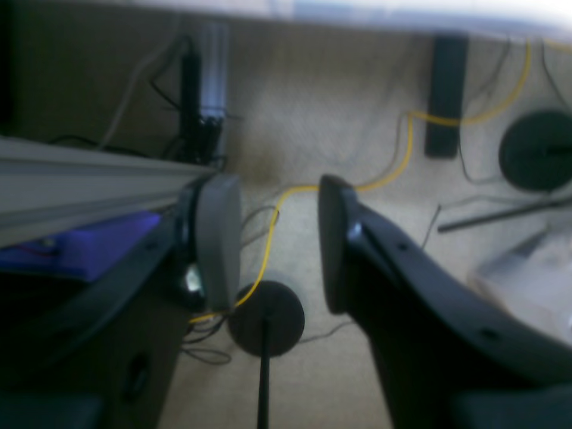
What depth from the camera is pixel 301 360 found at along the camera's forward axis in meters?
0.967

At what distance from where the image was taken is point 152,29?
2.719 ft

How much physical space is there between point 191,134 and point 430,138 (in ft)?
2.069

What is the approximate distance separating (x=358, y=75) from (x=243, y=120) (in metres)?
0.324

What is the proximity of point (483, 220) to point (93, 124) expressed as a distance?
1.105m

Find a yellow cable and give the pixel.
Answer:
[410,143]

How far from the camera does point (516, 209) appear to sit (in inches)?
36.99

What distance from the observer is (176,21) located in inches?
32.64

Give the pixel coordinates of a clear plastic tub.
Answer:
(557, 274)

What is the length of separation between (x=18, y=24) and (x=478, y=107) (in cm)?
122.7

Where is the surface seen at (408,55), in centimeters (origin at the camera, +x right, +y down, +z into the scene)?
(32.2, -41.8, 86.6)

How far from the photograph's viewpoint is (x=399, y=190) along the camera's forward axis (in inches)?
36.02

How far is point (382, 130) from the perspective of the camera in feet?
2.920

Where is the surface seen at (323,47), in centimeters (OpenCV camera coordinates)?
(9.7, -43.5, 85.2)

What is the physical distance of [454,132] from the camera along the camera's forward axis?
2.956 feet

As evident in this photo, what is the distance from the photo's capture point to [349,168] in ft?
2.952
